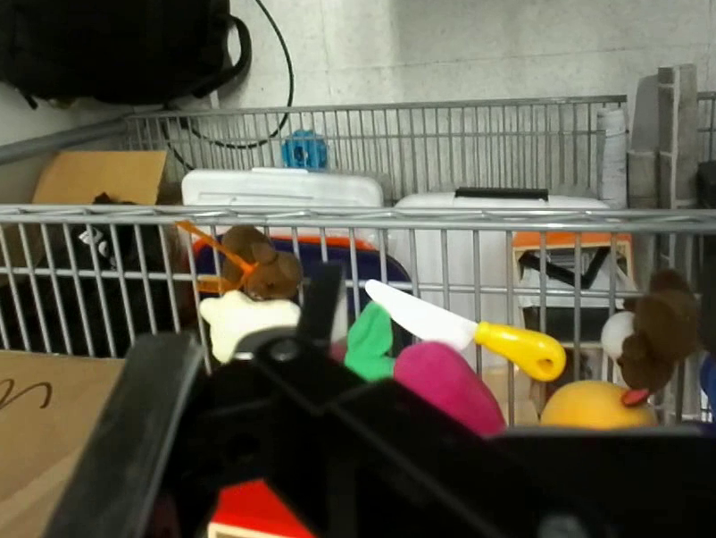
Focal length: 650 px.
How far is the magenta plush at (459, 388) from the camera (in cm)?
38.8
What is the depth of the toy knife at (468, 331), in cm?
40.2
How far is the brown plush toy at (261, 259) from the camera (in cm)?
42.5
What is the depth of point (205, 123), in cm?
122.4
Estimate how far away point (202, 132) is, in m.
1.231
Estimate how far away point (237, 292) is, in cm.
43.1
